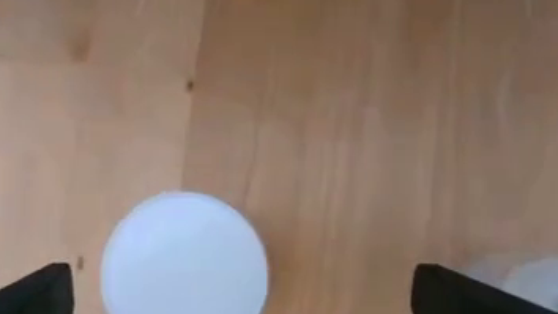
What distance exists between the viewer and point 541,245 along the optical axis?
197 mm

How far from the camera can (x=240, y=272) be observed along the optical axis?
0.133m

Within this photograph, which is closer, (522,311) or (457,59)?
(522,311)

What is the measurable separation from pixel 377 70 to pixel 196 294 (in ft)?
0.395

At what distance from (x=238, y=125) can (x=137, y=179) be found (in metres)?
0.047

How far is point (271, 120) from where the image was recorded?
0.686 ft

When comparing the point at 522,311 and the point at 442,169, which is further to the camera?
the point at 442,169

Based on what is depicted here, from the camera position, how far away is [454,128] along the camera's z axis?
0.205 metres

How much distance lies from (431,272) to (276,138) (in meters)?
0.110

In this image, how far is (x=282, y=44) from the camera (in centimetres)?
21.4

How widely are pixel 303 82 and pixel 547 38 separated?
0.089 m

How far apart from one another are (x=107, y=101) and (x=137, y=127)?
18mm

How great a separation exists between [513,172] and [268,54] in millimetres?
102

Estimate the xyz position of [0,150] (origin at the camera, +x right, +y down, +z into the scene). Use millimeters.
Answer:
(-124, -4, 212)

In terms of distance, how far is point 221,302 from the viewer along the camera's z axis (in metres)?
0.132

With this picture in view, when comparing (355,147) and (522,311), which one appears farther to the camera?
(355,147)

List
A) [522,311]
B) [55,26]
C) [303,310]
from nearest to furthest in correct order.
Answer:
[522,311] → [303,310] → [55,26]

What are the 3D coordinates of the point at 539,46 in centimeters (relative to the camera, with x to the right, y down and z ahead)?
(9.4, -4.0, 20.9)

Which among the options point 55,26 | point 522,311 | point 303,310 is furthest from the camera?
point 55,26

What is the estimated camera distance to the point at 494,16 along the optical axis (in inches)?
8.35

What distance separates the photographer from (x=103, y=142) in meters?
0.210

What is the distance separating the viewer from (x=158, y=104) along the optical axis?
0.212m

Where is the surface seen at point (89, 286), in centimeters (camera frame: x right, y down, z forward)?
(-7.9, 5.4, 20.0)
